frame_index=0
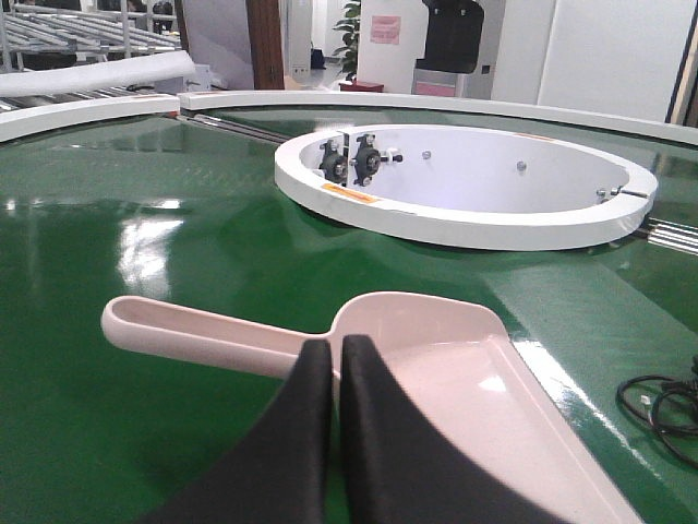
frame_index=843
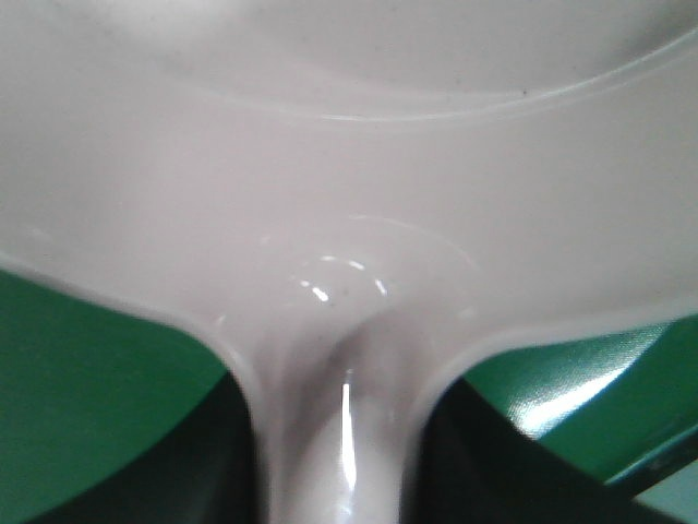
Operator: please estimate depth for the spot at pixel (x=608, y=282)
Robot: Around 0.119 m.
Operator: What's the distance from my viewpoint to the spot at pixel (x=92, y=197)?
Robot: Around 0.111 m.
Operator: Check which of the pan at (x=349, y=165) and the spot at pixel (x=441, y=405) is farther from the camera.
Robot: The pan at (x=349, y=165).
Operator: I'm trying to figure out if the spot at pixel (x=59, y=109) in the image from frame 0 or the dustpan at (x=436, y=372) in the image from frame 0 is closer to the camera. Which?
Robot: The dustpan at (x=436, y=372) in the image from frame 0.
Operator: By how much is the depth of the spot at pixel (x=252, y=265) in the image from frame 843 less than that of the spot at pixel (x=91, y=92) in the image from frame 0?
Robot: 1.477 m.
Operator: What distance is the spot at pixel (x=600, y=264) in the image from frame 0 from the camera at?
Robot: Around 0.606 m.
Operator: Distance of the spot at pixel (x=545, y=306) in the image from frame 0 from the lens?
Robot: Around 0.511 m.
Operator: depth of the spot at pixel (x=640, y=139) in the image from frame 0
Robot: Around 1.397 m.
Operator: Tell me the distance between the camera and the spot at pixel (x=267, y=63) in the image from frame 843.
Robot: Around 0.116 m.
